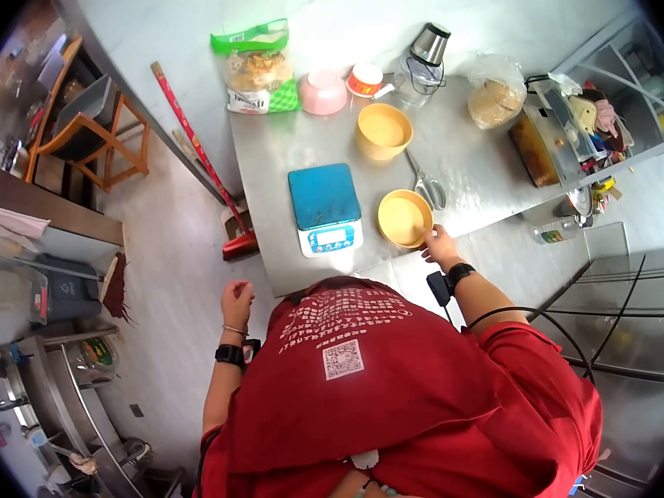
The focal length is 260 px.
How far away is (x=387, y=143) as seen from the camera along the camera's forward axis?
0.605 metres

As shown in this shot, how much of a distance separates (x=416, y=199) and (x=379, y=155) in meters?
0.150

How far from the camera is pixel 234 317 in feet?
1.540

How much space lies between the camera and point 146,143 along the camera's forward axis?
4.417 ft

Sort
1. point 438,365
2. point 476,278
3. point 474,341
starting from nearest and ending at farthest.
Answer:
point 438,365 → point 474,341 → point 476,278

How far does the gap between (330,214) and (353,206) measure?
0.191ft

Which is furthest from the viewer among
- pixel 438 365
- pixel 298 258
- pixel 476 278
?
pixel 298 258

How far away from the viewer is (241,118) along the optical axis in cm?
65.0

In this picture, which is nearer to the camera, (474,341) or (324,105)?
(474,341)

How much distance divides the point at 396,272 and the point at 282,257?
3.285ft

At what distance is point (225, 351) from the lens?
42.5 cm

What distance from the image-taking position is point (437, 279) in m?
0.487

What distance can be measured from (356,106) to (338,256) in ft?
1.522

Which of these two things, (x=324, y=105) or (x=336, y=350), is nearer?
(x=336, y=350)

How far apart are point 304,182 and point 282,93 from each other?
10.15 inches

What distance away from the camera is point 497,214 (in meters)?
0.692

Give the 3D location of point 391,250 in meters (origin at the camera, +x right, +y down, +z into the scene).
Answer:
(0.149, 0.003, 0.626)

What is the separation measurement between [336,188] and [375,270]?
0.990m

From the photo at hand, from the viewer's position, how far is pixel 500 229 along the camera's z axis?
154.7 cm

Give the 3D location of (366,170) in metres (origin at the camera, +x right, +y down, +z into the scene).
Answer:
(0.090, -0.207, 0.653)

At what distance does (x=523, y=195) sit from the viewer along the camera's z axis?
713mm

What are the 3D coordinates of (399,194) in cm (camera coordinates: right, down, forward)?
(16.6, -13.6, 60.6)

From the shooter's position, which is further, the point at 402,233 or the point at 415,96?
the point at 415,96
